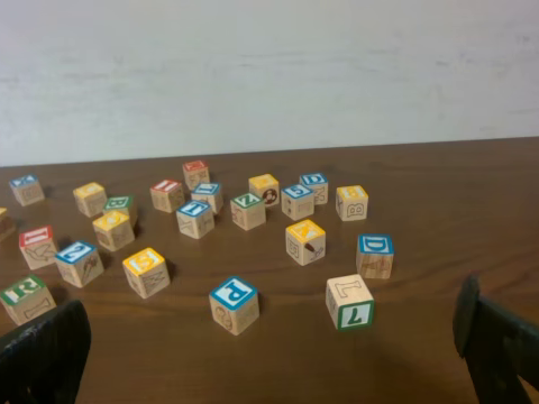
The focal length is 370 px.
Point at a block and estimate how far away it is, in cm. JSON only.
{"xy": [234, 296], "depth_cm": 29.5}
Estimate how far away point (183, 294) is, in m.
0.343
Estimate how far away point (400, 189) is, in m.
0.497
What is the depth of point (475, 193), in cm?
48.0
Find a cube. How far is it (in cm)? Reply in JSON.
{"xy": [348, 297], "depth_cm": 29.0}
